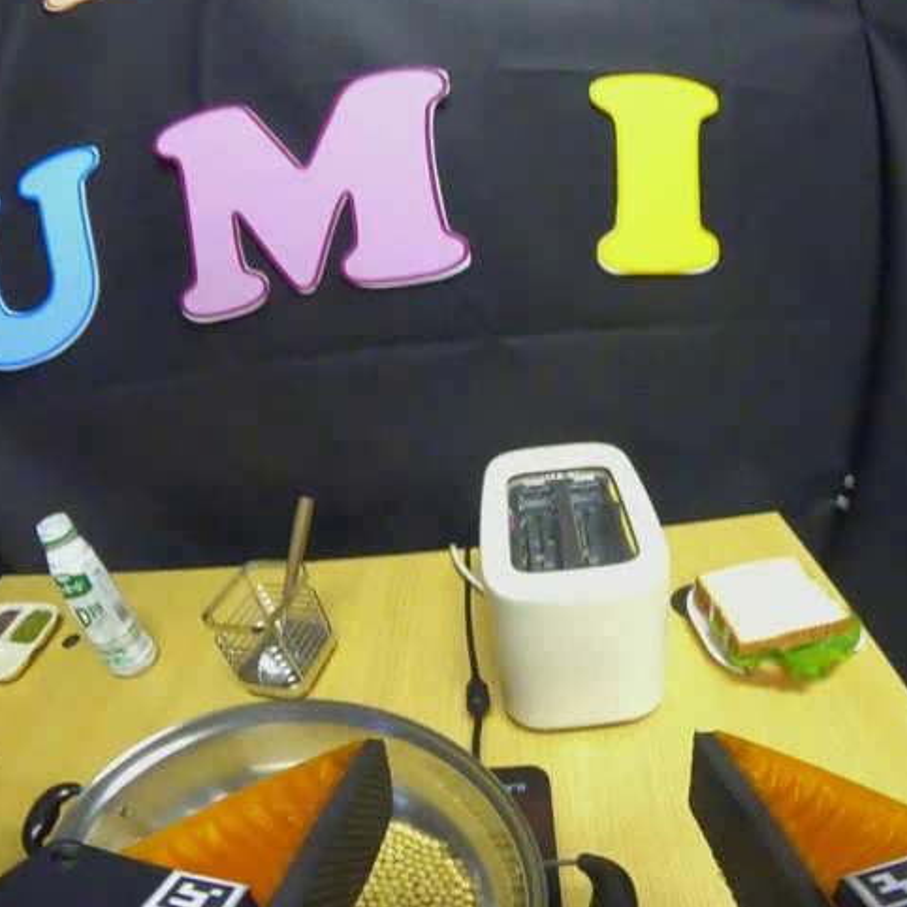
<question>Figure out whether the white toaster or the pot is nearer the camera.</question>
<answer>The pot</answer>
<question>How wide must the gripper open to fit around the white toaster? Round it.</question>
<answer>12 cm</answer>
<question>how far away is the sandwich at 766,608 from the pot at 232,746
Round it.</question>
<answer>43 cm</answer>
